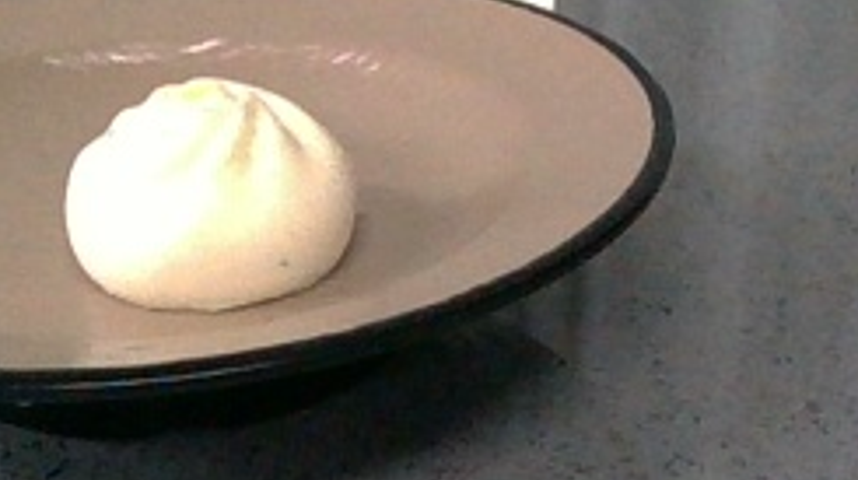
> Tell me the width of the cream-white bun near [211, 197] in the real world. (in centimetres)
Around 5.8 cm
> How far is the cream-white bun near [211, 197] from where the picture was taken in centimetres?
Around 27.1 cm
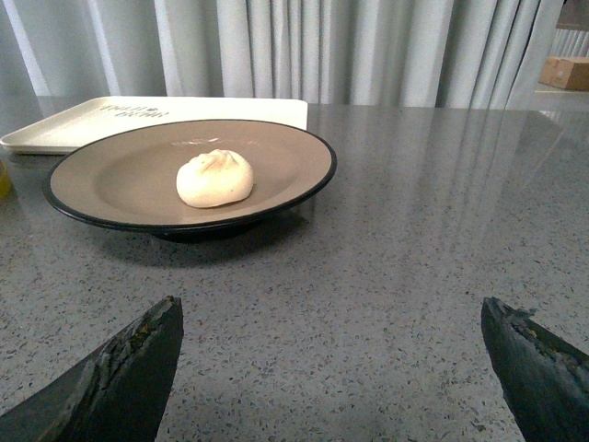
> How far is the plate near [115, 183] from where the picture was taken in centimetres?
Around 31.3 cm
